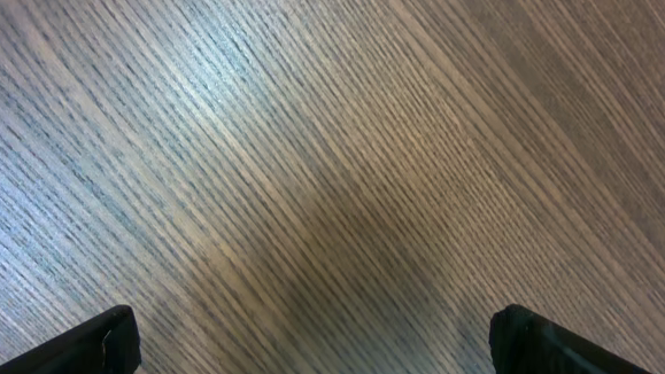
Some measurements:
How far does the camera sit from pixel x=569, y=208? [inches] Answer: Approximately 5.2 inches
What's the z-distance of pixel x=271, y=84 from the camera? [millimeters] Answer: Approximately 118 millimeters
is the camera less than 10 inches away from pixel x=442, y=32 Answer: Yes
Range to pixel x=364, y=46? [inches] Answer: Approximately 4.8 inches
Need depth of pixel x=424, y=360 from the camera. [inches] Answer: Approximately 5.0 inches
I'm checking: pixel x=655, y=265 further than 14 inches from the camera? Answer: No
